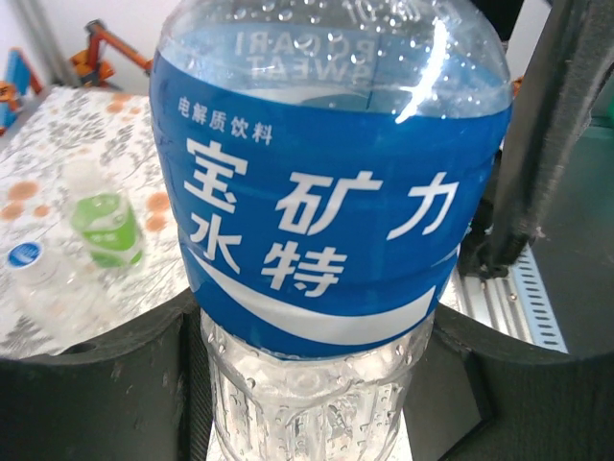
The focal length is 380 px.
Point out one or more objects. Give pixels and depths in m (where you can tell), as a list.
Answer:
- clear bottle [53,293]
- green-tinted bottle [106,226]: 0.403 m
- blue cap [24,254]: 0.305 m

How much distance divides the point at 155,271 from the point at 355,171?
0.483 m

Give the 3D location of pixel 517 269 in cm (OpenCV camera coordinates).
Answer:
(30.7, 5.5, 53.5)

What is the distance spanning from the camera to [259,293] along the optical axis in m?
0.067

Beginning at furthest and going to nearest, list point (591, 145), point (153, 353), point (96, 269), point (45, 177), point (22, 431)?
point (591, 145)
point (45, 177)
point (96, 269)
point (153, 353)
point (22, 431)

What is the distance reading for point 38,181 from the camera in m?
0.563

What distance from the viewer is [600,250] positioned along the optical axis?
1.851ft

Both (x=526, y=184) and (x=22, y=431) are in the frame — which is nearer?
(x=22, y=431)

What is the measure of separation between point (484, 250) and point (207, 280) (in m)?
0.543

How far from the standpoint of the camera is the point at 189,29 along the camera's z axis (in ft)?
0.194

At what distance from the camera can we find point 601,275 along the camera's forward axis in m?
0.538

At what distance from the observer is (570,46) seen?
0.258 feet

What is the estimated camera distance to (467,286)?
514mm

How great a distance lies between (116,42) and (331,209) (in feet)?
2.721

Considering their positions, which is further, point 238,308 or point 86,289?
point 86,289

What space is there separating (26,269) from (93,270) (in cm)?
18.6

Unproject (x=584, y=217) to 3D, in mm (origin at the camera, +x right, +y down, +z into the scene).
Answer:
(457, -22, 604)

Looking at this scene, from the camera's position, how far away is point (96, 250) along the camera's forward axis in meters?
0.426
